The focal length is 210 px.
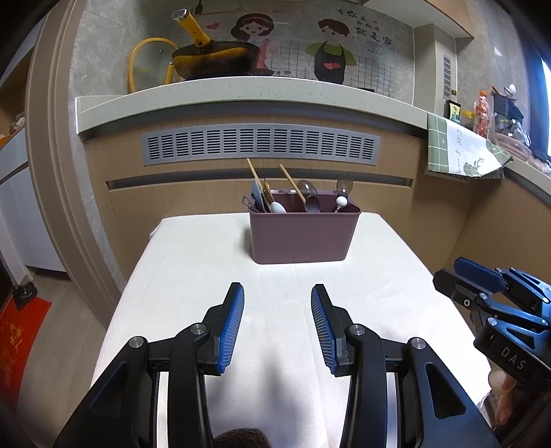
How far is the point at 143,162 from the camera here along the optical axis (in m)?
0.43

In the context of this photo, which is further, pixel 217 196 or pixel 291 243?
pixel 217 196

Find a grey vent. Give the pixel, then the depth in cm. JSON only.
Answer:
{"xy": [261, 145], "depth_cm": 45.1}

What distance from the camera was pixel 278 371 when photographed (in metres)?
0.21

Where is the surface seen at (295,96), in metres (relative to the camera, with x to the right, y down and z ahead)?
(0.041, -0.287, 0.377)

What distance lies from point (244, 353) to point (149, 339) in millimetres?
136

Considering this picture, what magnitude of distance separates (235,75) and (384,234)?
2.135ft

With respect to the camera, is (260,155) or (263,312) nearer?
(263,312)

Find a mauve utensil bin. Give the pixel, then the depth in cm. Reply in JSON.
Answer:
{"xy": [303, 234], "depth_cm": 34.8}

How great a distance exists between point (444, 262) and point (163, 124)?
118.9cm

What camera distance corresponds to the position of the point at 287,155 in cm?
47.1

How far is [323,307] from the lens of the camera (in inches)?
3.76

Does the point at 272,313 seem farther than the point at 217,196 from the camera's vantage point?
No

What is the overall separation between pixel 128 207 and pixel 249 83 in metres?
0.44

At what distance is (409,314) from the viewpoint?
27.7 centimetres

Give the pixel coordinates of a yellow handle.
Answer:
(195,30)

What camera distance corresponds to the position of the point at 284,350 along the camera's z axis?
0.24 m

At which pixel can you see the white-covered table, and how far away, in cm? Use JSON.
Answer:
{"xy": [192, 268], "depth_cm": 35.8}

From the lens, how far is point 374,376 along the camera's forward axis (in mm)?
52

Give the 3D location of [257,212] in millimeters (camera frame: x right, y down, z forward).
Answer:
(-30, -34, 340)

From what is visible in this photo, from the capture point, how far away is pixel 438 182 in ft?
1.78
